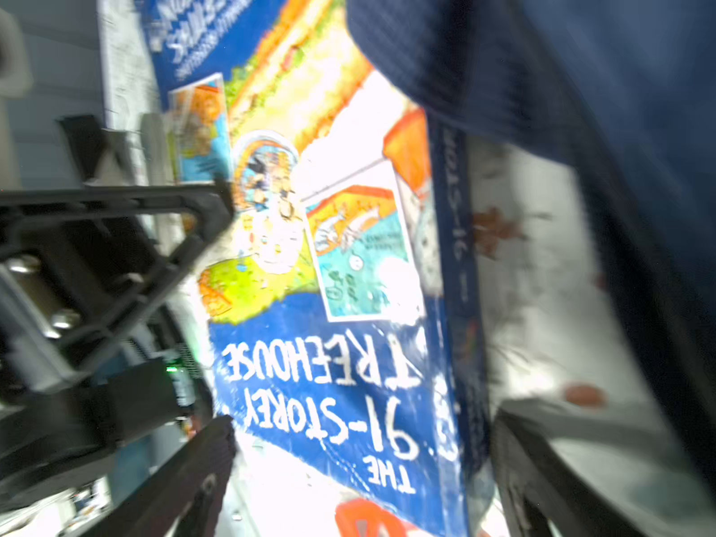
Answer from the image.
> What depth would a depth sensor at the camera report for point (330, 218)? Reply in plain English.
Point (330, 218) lies at roughly 3.7 in from the camera.
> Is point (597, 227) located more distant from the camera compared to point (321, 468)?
No
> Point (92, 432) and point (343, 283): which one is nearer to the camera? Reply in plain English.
Of the two, point (92, 432) and point (343, 283), the one nearest the camera is point (343, 283).
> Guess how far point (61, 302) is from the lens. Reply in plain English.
The distance from the camera to point (61, 302) is 4.3 in.
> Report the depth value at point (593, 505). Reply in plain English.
From the viewpoint of this photo, point (593, 505) is 2.4 in away.
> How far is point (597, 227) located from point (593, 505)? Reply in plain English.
Going straight from point (597, 227) to point (593, 505) covers 2.1 in.
